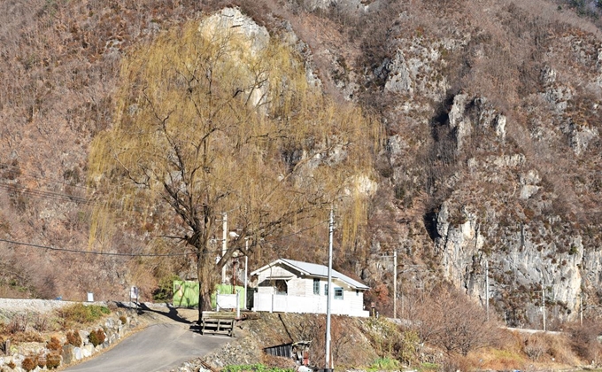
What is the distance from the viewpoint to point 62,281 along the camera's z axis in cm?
6175

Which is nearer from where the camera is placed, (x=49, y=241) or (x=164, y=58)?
(x=164, y=58)

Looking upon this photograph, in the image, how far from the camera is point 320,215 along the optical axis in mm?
33281

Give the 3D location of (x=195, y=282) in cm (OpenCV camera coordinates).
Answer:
(-668, 612, 4788)

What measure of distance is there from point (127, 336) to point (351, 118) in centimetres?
1375

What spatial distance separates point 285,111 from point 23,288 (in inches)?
953

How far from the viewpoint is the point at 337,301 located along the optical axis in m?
48.7

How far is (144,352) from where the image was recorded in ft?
96.2

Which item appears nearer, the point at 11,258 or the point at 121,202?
the point at 121,202

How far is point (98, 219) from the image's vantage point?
3219 cm

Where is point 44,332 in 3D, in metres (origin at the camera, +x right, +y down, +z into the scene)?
(-9.30, 5.32, 27.53)

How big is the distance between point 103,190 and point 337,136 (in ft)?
34.5

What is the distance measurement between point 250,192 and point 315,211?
3.03 metres

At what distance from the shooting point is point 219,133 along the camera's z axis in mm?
32969

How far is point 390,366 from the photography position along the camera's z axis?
38.2 meters

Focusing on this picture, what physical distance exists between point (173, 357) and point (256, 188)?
8.15m

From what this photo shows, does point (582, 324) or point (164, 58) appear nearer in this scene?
point (164, 58)

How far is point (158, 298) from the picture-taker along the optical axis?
55.9m

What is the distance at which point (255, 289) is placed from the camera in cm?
4975

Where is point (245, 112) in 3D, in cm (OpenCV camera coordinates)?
(-243, -321, 3328)

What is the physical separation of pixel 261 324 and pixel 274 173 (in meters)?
7.41

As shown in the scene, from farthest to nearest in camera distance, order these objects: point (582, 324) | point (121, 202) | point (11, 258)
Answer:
point (582, 324)
point (11, 258)
point (121, 202)

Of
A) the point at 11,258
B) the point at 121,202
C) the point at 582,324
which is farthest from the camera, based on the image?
the point at 582,324
